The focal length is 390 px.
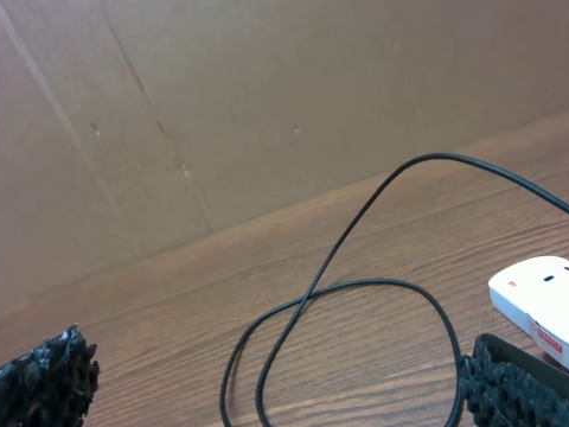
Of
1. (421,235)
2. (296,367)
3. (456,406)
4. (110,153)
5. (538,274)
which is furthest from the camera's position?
(110,153)

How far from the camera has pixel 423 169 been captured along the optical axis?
571 mm

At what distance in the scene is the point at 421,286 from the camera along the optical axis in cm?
36.7

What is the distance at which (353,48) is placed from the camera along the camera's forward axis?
545 millimetres

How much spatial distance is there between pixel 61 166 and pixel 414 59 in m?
0.571

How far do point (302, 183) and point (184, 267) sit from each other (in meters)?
0.228

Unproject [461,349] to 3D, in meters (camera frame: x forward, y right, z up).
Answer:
(0.292, 0.135, -0.104)

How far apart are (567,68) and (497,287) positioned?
44.7 cm

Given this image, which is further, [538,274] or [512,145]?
[512,145]

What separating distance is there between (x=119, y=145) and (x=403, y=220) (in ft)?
1.450

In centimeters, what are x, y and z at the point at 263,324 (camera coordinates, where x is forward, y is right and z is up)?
(40.3, -2.2, -11.6)

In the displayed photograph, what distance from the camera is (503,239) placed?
1.246 feet

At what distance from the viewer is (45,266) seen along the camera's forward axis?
692 mm

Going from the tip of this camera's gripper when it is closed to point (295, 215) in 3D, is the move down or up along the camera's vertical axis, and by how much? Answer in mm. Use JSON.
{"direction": "up", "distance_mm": 32}

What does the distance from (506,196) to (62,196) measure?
0.657 metres

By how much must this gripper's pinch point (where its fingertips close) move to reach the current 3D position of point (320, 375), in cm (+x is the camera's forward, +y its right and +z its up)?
(22.5, 3.0, -10.0)

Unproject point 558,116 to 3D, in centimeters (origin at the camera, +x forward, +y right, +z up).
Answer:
(56.2, 40.6, 14.3)

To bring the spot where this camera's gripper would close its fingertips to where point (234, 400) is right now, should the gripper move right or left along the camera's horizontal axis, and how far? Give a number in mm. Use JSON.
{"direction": "left", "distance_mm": 43}

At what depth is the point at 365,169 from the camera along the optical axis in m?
0.618

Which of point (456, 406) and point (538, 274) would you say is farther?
point (538, 274)

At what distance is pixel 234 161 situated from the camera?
61.3 centimetres

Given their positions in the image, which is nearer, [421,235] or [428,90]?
[421,235]

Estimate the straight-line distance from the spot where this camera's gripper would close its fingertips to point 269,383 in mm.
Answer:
262

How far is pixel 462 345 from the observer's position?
29.4 cm

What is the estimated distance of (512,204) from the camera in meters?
0.423

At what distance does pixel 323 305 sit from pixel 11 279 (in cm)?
62.4

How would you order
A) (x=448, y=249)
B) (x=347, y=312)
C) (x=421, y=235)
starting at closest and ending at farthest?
(x=347, y=312) → (x=448, y=249) → (x=421, y=235)
